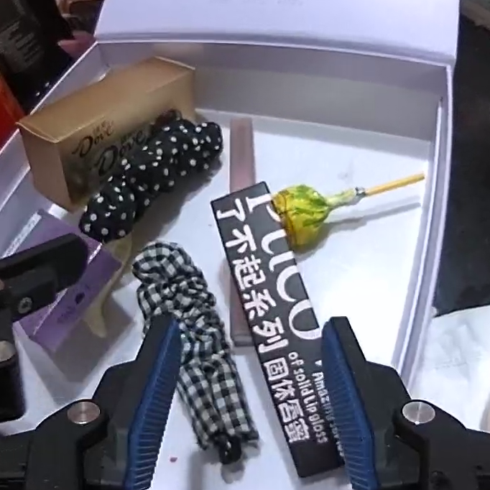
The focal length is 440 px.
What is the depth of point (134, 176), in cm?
20.0
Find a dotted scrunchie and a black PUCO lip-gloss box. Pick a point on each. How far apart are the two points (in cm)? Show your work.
Dotted scrunchie: at (153, 173), depth ≈ 20.5 cm
Black PUCO lip-gloss box: at (275, 324), depth ≈ 14.7 cm
Offset across the image ≈ 7.8 cm
Depth offset = 20.5 - 14.7 = 5.8 cm
Straight-line distance = √(offset across the image² + depth offset²) = √(7.8² + 5.8²) = 9.7 cm
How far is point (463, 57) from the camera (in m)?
0.284
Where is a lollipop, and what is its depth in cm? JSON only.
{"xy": [304, 209], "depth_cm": 18.9}
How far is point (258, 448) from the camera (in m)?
0.148
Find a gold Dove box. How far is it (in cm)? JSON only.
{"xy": [103, 144], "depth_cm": 20.4}
